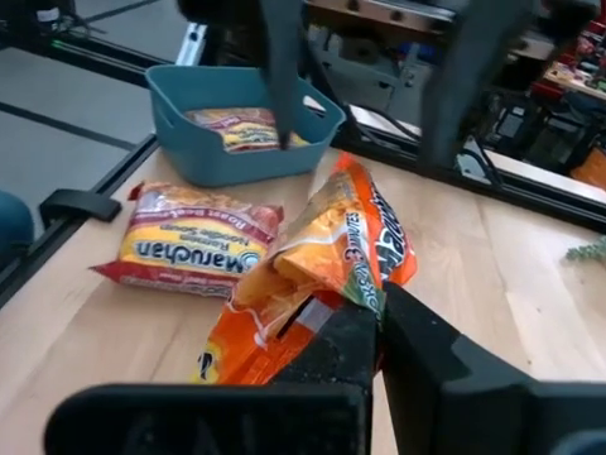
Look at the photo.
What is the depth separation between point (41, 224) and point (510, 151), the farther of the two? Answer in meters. ~2.386 m.
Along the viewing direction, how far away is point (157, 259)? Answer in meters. ~0.307 m.
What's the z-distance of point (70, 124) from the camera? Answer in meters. ~1.992 m.
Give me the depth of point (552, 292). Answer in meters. ~0.454 m.
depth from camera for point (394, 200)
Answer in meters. ~0.523 m.
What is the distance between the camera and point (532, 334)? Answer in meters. ~0.391 m.
